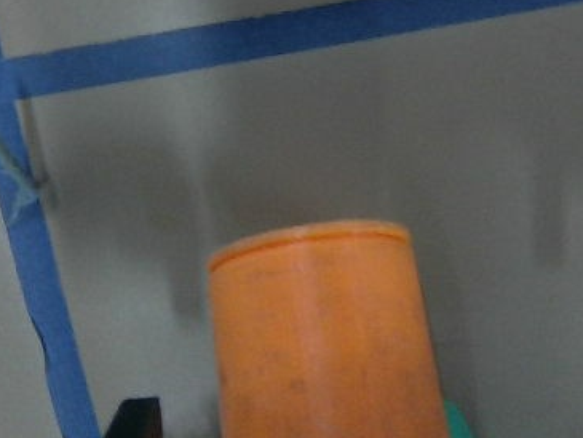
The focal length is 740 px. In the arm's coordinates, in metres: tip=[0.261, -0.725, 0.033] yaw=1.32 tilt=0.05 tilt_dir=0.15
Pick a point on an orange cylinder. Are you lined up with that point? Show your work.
Orange cylinder: at (333, 406)
Going straight down, the gripper lands at: (378, 412)
Offset right in the picture ≈ -0.010 m
Offset up in the picture ≈ 0.014 m
Picture right, in the arm's axes = (cos(yaw), sin(yaw)) = (cos(1.32), sin(1.32)) = (0.248, 0.969)
Picture up, in the arm's axes = (-sin(yaw), cos(yaw)) = (-0.969, 0.248)
Move = offset right × picture right + offset up × picture up = -0.010 × (0.248, 0.969) + 0.014 × (-0.969, 0.248) = (-0.016, -0.006) m
New position = tip + move = (0.261, -0.725) + (-0.016, -0.006) = (0.245, -0.731) m
Distance to move = √((-0.016)² + (-0.006)²) = 0.017 m
Lined up (within 0.02 m)? 0.017 < 0.02, so yes
